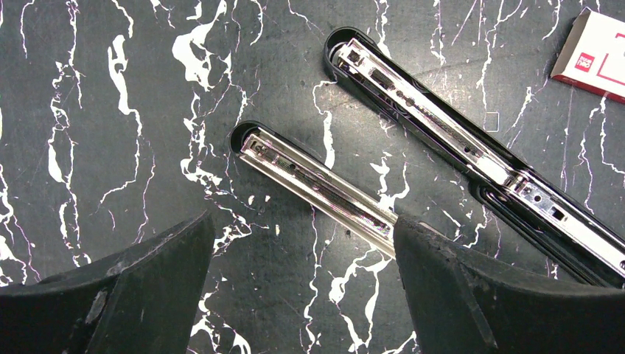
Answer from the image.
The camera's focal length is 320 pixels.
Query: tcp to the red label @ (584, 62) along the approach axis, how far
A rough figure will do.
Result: Looks like 10 centimeters.
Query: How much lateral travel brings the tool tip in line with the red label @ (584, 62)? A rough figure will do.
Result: Probably 17 centimeters right.
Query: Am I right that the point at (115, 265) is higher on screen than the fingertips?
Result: No.
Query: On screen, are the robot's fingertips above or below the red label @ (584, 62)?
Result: The robot's fingertips appear below the red label @ (584, 62) in the image.
